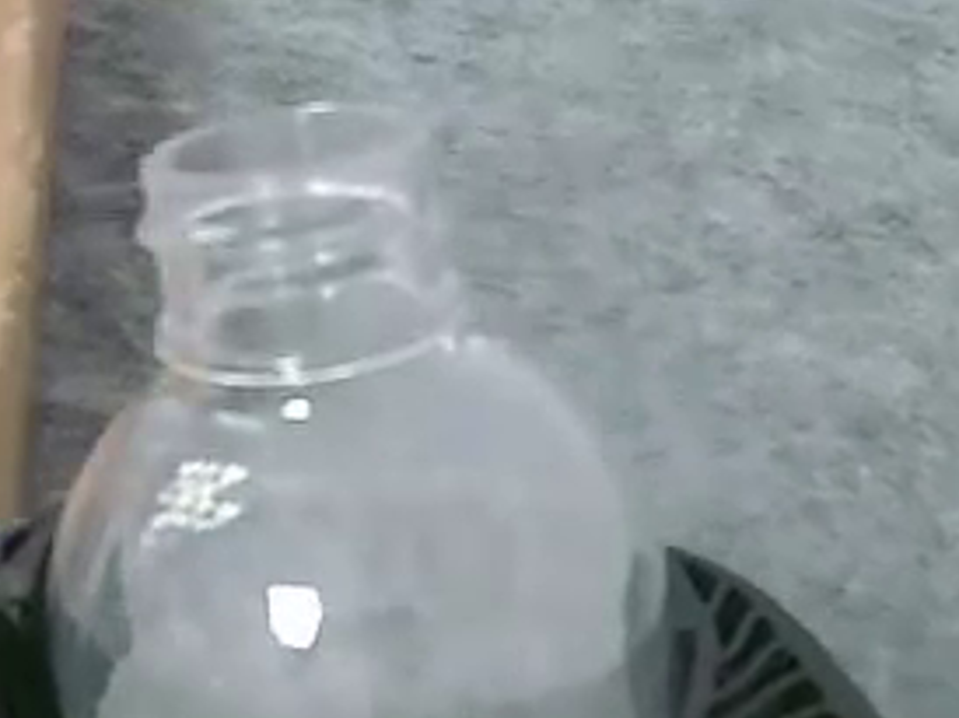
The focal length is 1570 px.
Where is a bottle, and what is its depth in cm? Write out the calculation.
Pixel: (358, 642)
Endpoints: (54, 619), (659, 619)
Span in the image = 659 - 54 = 605 px
Actual span ≈ 4.5 cm
Distance = focal length × actual span / span in the image = 1570 × 4.5 / 605 = 11.7 cm
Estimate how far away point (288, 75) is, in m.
0.309
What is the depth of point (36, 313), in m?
0.264
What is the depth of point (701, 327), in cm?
27.8
